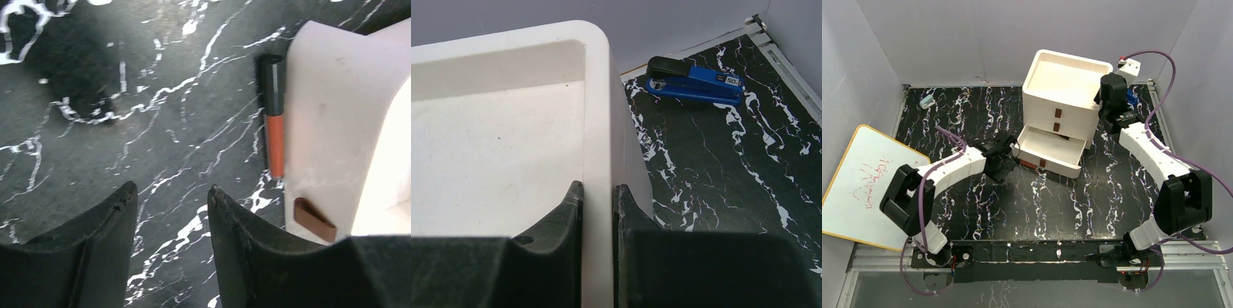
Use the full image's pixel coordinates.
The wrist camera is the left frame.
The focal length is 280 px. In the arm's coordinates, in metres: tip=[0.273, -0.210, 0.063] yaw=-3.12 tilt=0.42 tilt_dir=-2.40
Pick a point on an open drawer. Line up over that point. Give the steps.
Open drawer: pixel (332, 141)
Going straight down, the gripper lands at: (149, 146)
Error right in the image ≈ 0.098 m
Error up in the image ≈ 0.014 m
Image right, in the arm's axes = (cos(yaw), sin(yaw)) = (cos(-3.12), sin(-3.12)) = (-1.000, -0.022)
Image up, in the arm's axes = (-sin(yaw), cos(yaw)) = (0.022, -1.000)
Move = error right × image right + error up × image up = 0.098 × (-1.000, -0.022) + 0.014 × (0.022, -1.000) = (-0.098, -0.016) m
New position = tip + move = (0.273, -0.210) + (-0.098, -0.016) = (0.175, -0.226) m
Length of the move = √((-0.098)² + (-0.016)²) = 0.099 m
Lined up before the move (within 0.02 m)? 0.099 ≥ 0.02, so no
